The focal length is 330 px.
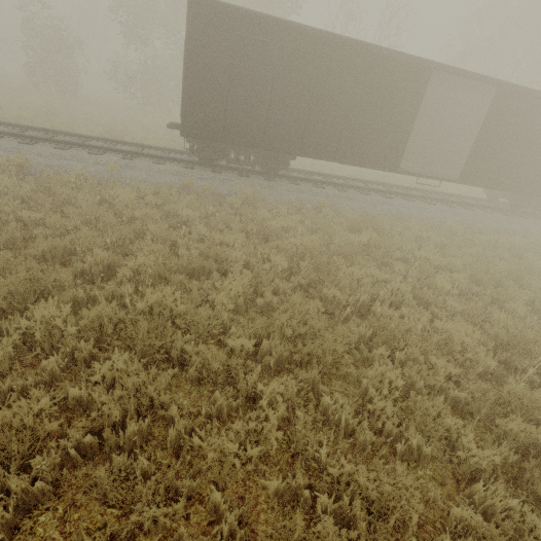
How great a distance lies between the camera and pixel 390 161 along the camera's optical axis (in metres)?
12.0

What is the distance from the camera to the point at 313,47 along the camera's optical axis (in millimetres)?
9818

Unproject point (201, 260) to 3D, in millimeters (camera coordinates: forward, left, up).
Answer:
(6272, 1308, 193)

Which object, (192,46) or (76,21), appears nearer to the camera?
(192,46)

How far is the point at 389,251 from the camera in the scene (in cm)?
927

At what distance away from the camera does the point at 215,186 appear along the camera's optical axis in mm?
10888

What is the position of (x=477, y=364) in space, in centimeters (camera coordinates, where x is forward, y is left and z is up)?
(527, -335, -151)

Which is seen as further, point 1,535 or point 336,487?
point 336,487

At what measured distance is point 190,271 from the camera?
6.69m

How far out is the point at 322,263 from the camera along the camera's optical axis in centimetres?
687

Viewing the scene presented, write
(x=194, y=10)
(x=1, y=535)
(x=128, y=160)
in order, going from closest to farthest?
(x=1, y=535), (x=194, y=10), (x=128, y=160)

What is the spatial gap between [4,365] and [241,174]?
948cm

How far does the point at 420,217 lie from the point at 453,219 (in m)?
1.62

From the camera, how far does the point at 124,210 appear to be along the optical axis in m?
8.24

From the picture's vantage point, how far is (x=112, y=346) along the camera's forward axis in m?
4.67

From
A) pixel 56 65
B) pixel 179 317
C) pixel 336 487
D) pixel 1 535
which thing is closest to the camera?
pixel 1 535

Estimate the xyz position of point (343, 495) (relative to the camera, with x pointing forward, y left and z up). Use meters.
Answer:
(3.40, -0.74, -2.29)

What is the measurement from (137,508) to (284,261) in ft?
15.5

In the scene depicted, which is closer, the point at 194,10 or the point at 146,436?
the point at 146,436

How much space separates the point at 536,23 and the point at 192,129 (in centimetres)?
3487

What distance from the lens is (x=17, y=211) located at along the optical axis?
6854mm
